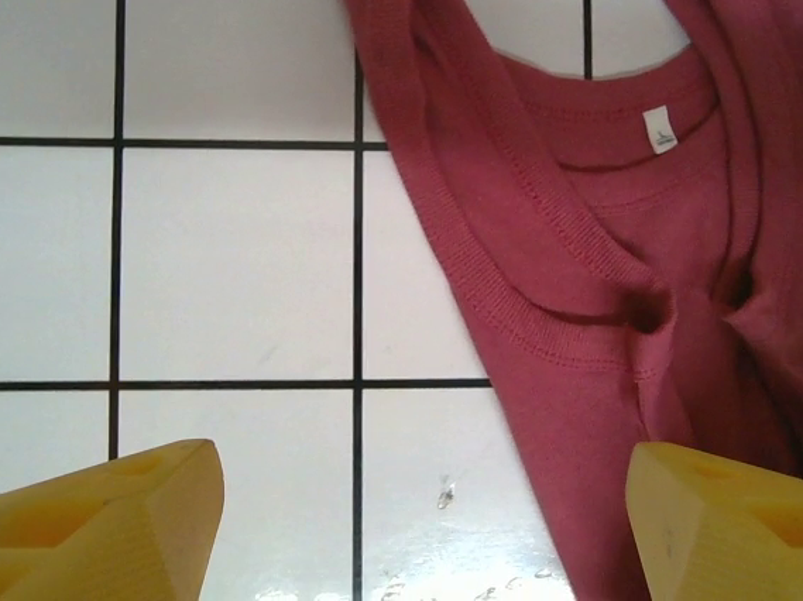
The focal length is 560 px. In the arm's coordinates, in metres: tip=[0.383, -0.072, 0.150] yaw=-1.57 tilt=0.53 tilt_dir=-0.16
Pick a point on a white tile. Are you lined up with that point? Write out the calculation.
White tile: at (38, 199)
Where the gripper would land: (391, 367)
Error right in the image ≈ -0.145 m
Error up in the image ≈ 0.068 m
Image right, in the arm's axes = (cos(yaw), sin(yaw)) = (cos(-1.57), sin(-1.57)) = (0.001, -1.000)
Image up, in the arm's axes = (-sin(yaw), cos(yaw)) = (1.000, 0.001)
Move = error right × image right + error up × image up = -0.145 × (0.001, -1.000) + 0.068 × (1.000, 0.001) = (0.068, 0.145) m
Target = tip + move = (0.383, -0.072) + (0.068, 0.145) = (0.451, 0.073) m
Length of the move = √(0.068² + 0.145²) = 0.160 m
Lined up (within 0.02 m)? 0.160 ≥ 0.02, so no
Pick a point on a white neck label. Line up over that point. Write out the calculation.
White neck label: at (662, 136)
Where the gripper would land: (391, 367)
Error right in the image ≈ 0.118 m
Error up in the image ≈ 0.099 m
Image right, in the arm's axes = (cos(yaw), sin(yaw)) = (cos(-1.57), sin(-1.57)) = (0.001, -1.000)
Image up, in the arm's axes = (-sin(yaw), cos(yaw)) = (1.000, 0.001)
Move = error right × image right + error up × image up = 0.118 × (0.001, -1.000) + 0.099 × (1.000, 0.001) = (0.099, -0.118) m
Target = tip + move = (0.383, -0.072) + (0.099, -0.118) = (0.482, -0.190) m
Length of the move = √(0.099² + (-0.118)²) = 0.154 m
Lined up before the move (within 0.02 m)? 0.154 ≥ 0.02, so no
